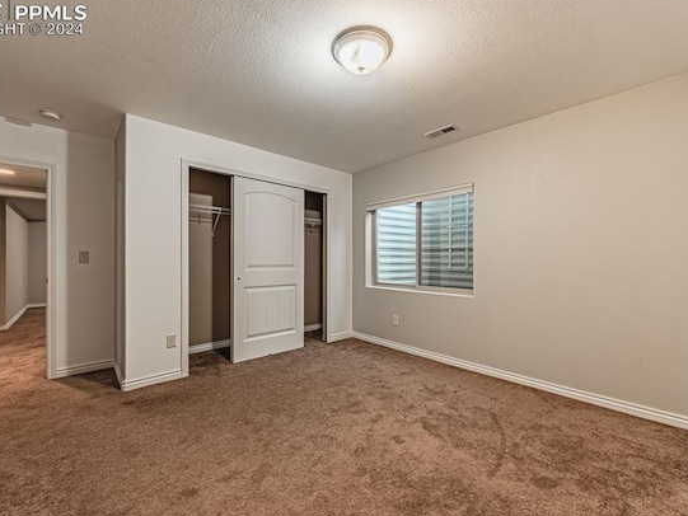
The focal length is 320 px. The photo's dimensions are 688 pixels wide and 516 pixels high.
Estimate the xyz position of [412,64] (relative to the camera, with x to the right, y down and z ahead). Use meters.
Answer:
(0.43, -1.22, 2.06)

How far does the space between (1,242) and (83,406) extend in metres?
4.29

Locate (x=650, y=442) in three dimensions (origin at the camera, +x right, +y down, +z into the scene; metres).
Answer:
(1.85, 1.12, 2.00)

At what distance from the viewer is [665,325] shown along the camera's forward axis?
7.35ft

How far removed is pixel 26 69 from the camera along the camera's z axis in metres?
2.03

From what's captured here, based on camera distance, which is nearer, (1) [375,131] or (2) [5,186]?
(1) [375,131]

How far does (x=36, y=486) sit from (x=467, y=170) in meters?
3.86

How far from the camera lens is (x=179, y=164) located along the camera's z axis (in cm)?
299

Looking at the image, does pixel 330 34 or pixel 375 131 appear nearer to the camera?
pixel 330 34

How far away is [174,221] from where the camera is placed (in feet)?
9.67

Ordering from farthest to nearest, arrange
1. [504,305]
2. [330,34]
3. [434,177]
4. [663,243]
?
[434,177], [504,305], [663,243], [330,34]

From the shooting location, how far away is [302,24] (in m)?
1.70

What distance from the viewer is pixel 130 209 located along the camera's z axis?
2707 millimetres

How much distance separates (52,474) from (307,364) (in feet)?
6.97

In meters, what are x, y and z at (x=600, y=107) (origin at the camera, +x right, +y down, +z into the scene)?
(1.93, -1.14, 2.51)

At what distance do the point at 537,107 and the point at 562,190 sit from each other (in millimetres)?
698

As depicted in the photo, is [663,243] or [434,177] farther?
[434,177]

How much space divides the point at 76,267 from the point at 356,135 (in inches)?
120

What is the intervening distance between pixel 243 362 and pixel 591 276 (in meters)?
3.29

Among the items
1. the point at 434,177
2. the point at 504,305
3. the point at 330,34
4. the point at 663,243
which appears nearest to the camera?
the point at 330,34

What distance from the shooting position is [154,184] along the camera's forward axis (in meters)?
2.84

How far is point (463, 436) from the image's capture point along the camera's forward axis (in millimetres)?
2040

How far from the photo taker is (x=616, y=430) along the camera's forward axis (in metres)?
2.14
